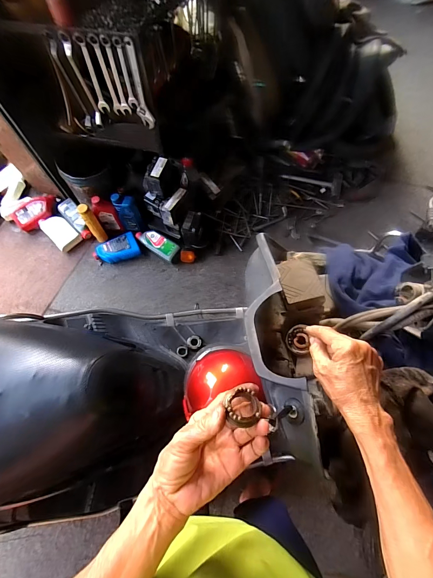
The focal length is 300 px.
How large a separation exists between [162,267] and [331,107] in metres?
1.152

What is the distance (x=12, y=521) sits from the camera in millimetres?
693

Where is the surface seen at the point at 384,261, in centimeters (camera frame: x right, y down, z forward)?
(36.6, -5.9, 65.4)

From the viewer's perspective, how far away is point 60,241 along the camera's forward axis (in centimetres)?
148.1

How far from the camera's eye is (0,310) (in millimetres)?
1385

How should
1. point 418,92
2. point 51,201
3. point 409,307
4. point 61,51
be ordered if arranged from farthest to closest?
point 418,92 → point 51,201 → point 61,51 → point 409,307

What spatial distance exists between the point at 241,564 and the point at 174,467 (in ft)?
0.568

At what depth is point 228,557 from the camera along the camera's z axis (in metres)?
0.358

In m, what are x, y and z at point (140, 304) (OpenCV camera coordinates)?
(-0.358, 0.075, 1.410)

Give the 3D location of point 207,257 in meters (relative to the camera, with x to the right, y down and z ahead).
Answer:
(-0.044, -0.154, 1.490)

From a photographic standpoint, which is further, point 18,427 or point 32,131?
point 32,131

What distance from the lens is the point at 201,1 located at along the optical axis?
105.6 centimetres

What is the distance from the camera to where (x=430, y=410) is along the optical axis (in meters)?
0.427

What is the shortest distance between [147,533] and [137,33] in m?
1.151

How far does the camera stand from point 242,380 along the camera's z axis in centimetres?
79.9

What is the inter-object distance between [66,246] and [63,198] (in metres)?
0.290

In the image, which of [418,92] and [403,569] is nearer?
[403,569]

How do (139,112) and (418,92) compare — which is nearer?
(139,112)

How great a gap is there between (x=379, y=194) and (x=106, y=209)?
1375 mm

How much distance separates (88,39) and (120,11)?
0.126 meters

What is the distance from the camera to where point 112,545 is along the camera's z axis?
11.58 inches

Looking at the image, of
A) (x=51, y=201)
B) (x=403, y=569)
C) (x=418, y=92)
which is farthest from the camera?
(x=418, y=92)

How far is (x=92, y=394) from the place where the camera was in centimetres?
54.5
